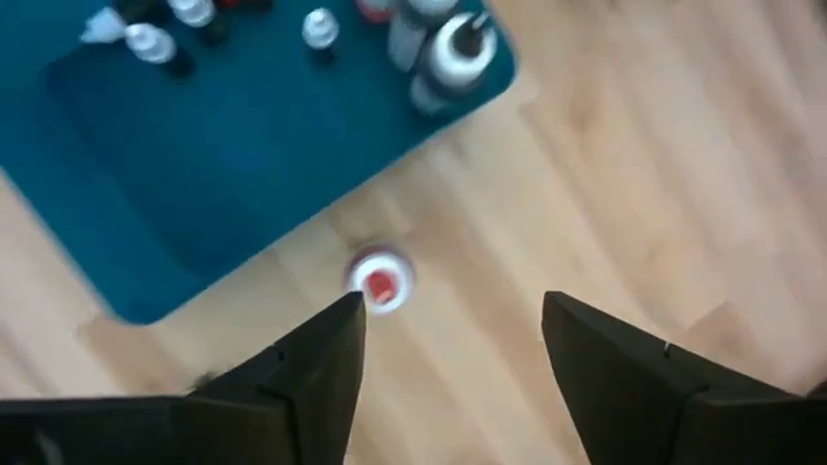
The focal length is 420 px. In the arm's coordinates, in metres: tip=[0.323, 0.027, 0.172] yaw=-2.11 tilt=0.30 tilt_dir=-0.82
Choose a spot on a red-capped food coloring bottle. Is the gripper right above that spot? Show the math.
Red-capped food coloring bottle: at (380, 269)
Going straight down, the gripper lands at: (407, 242)
Error right in the picture ≈ -0.019 m
Error up in the picture ≈ -0.017 m
Picture right, in the arm's axes = (cos(yaw), sin(yaw)) = (cos(-2.11), sin(-2.11)) = (-0.513, -0.858)
Picture up, in the arm's axes = (-sin(yaw), cos(yaw)) = (0.858, -0.513)
Move = error right * picture right + error up * picture up = -0.019 * (-0.513, -0.858) + (-0.017) * (0.858, -0.513) = (-0.005, 0.025) m
New position = tip + move = (0.323, 0.027) + (-0.005, 0.025) = (0.318, 0.052) m
Distance to move = sqrt((-0.005)^2 + 0.025^2) = 0.025 m
Lined up (within 0.02 m)? 0.025 >= 0.02, so no
